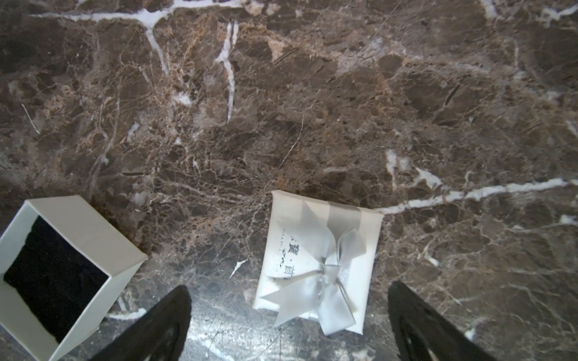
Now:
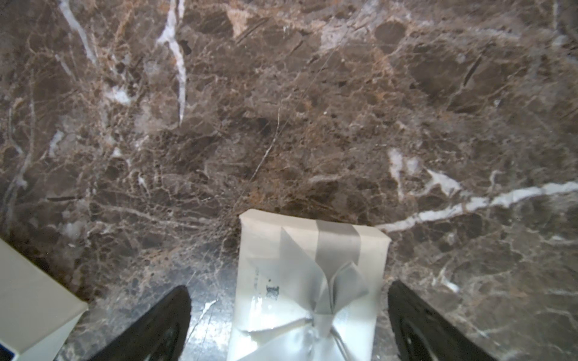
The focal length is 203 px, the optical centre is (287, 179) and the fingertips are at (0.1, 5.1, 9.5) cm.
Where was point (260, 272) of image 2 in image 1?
[286, 232]
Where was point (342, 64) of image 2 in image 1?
[353, 84]
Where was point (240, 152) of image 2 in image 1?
[272, 146]
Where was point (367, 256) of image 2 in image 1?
[365, 225]
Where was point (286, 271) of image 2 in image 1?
[305, 232]
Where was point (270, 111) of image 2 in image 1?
[296, 116]
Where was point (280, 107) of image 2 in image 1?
[304, 114]
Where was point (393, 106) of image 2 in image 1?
[390, 117]
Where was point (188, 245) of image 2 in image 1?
[227, 215]
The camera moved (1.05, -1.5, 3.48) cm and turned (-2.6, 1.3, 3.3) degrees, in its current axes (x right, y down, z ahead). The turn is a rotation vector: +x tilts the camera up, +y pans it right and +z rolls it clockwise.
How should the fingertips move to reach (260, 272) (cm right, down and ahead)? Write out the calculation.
Same point in image 1: (286, 232)
Lens distortion: small
With the camera's turn undone = (286, 232) rotated by (2.6, -1.3, -3.3) degrees = (284, 222)
Shift in y = 222 - 272 = -50 px
Pixels from centre = 222 - 179 = 43 px
Depth = (focal length · move down - pixels from centre · move ahead) / shift = (203 · (-1.5) - 43 · 3.48) / (-50) = (-304.5 - 149.64) / (-50) = -454.14 / (-50) = 9.1 cm
Right of the camera ≈ -1.2 cm
Down from the camera ≈ 3.9 cm
From the fingertips = (right, down, depth) - fingertips = (-1.2, 3.9, 9.1) - (0.1, 5.1, 9.5) = (-1.3, -1.2, -0.4) cm
Between the fingers? maybe
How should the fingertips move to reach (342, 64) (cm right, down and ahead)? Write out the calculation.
Same point in image 1: (353, 84)
Lens distortion: small
With the camera's turn undone = (353, 84) rotated by (2.6, -1.3, -3.3) degrees = (343, 70)
Shift in y = 70 - 64 = 6 px, too small to triangulate
Depth ≈ 11.4 cm
Right of the camera ≈ 3.1 cm
Down from the camera ≈ -6.1 cm
From the fingertips = (right, down, depth) - fingertips = (3.1, -6.1, 11.4) - (0.1, 5.1, 9.5) = (3.0, -11.2, 1.9) cm
Between the fingers? no
